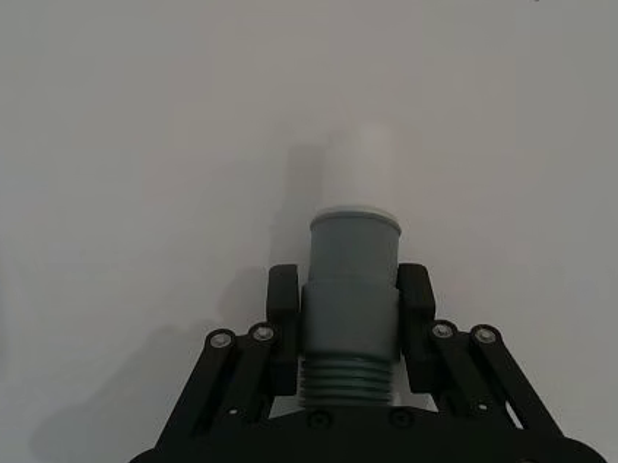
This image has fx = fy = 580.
nearer to lens (the spot at pixel 41,402 / the spot at pixel 193,428) ... The spot at pixel 193,428
the spot at pixel 189,307 distance from lens ... 16.7 cm
the spot at pixel 425,257 z distance from camera ... 15.5 cm
depth of the spot at pixel 195,307 ... 16.7 cm
Euclidean distance the spot at pixel 195,307 to the spot at pixel 193,428 ... 4.7 cm
the spot at pixel 41,402 to the spot at pixel 62,446 dist ... 1.3 cm
